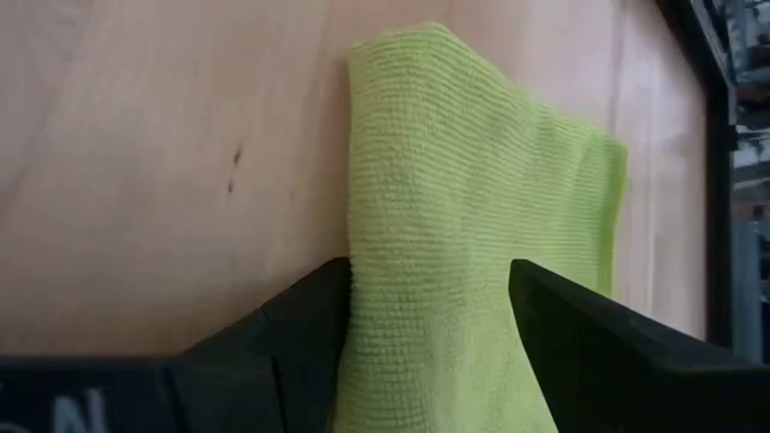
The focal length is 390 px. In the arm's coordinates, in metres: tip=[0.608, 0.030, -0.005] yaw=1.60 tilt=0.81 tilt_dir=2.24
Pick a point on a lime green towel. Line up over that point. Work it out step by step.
Lime green towel: pixel (487, 178)
Spot straight below the gripper: (422, 281)
Offset right in the picture ≈ 0.031 m
Offset up in the picture ≈ 0.032 m
Picture right, in the arm's axes = (cos(yaw), sin(yaw)) = (cos(1.60), sin(1.60)) = (-0.029, 1.000)
Picture up, in the arm's axes = (-sin(yaw), cos(yaw)) = (-1.000, -0.029)
Move = offset right * picture right + offset up * picture up = 0.031 * (-0.029, 1.000) + 0.032 * (-1.000, -0.029) = (-0.033, 0.030) m
Goal = tip + move = (0.608, 0.030) + (-0.033, 0.030) = (0.575, 0.060) m
Length of the move = sqrt((-0.033)^2 + 0.030^2) = 0.045 m
Already lined up (within 0.02 m)? 0.045 >= 0.02, so no
